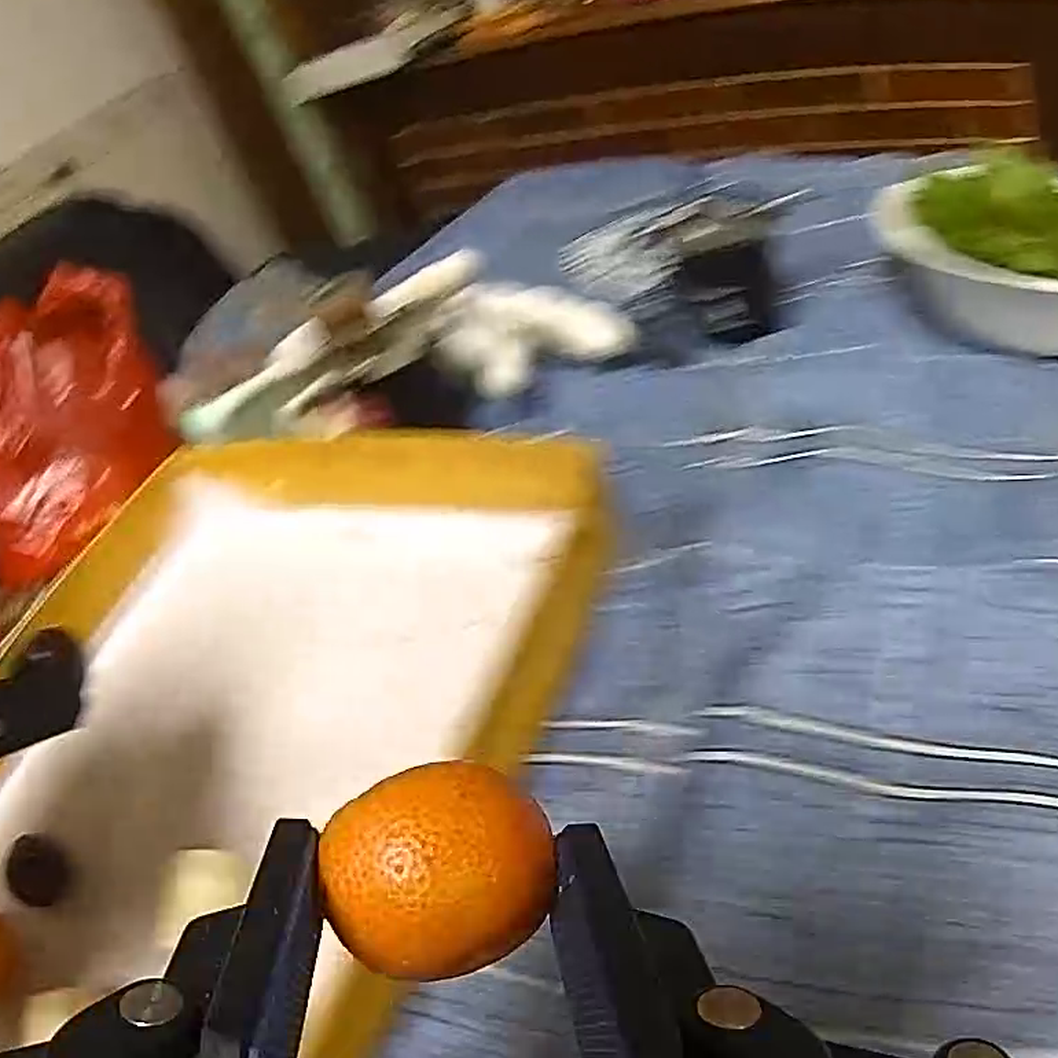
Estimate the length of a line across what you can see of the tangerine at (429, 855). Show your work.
Actual size ≈ 3.1 cm
Opposite edges: (391, 777), (485, 966)
Size in pixels = √((485 - 391)² + (966 - 777)²) = 211 px
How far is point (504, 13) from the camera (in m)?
1.017
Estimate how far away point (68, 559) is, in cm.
88.5
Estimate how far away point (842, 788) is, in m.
0.207
